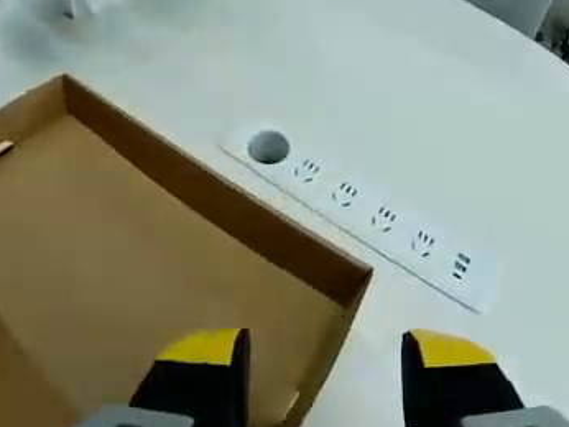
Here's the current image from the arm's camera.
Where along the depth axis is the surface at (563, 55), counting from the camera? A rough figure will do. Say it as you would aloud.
One hundred fifty-four centimetres
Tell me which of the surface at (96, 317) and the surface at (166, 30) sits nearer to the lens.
The surface at (96, 317)
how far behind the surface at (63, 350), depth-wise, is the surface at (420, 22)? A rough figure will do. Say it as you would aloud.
Thirty-three centimetres
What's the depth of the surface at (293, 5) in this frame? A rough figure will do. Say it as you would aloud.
Forty-seven centimetres
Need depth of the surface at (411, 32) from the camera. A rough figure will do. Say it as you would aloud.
Forty-six centimetres
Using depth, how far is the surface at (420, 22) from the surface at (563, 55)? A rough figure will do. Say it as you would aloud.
Two hundred three centimetres
